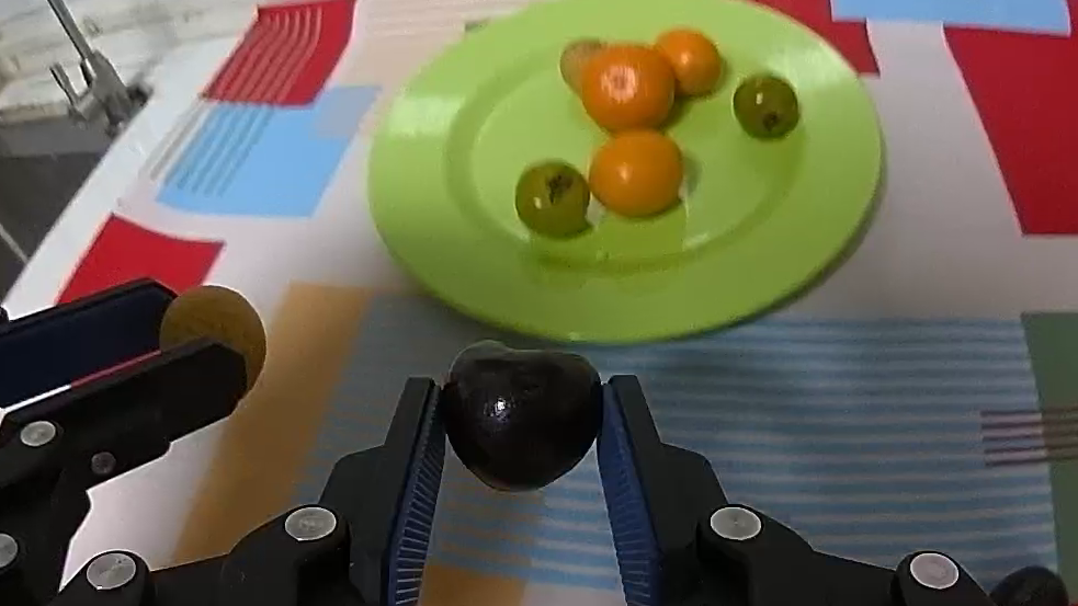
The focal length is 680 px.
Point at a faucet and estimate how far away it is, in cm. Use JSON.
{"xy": [104, 96], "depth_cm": 42.7}
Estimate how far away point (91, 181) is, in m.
0.379
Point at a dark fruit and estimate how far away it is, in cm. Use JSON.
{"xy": [519, 412], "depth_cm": 10.9}
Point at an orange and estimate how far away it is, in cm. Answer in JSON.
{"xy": [634, 170], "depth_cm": 24.4}
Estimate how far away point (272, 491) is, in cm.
21.1
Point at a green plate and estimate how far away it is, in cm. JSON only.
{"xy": [762, 219], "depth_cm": 23.9}
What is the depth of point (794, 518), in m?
0.173
